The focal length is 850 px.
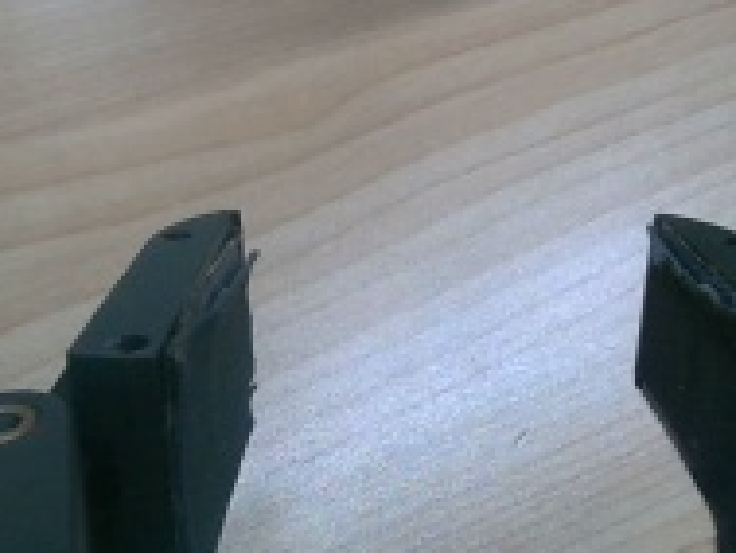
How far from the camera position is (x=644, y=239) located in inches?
7.07

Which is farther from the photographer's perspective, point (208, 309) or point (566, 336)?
point (566, 336)

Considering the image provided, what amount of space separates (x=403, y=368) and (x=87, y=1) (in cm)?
11.2

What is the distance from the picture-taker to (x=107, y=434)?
0.079 m

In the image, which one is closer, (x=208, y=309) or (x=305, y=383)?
(x=208, y=309)

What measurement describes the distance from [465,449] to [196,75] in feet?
0.328

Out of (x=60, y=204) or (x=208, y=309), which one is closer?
(x=208, y=309)

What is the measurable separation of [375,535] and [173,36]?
0.119 metres

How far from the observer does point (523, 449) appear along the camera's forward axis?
152 millimetres

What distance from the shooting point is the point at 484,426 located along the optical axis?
15.4cm

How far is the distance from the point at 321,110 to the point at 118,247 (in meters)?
0.054

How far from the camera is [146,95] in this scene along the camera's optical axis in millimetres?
183

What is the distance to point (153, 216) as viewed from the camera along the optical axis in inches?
6.61

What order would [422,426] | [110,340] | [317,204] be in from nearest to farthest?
[110,340] → [422,426] → [317,204]

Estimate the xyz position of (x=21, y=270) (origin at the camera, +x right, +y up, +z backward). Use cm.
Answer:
(-6.4, 0.1, -15.9)

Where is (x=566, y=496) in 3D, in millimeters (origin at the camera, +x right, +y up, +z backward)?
(36, -39, -149)

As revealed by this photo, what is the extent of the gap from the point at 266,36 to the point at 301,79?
15 millimetres

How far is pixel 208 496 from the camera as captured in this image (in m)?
0.090

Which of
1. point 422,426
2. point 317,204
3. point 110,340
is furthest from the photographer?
point 317,204

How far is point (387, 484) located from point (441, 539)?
13mm

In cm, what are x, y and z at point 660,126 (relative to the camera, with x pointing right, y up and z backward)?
(6.9, 3.5, -19.6)

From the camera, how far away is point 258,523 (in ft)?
0.461

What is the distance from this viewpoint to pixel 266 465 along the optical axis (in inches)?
5.74
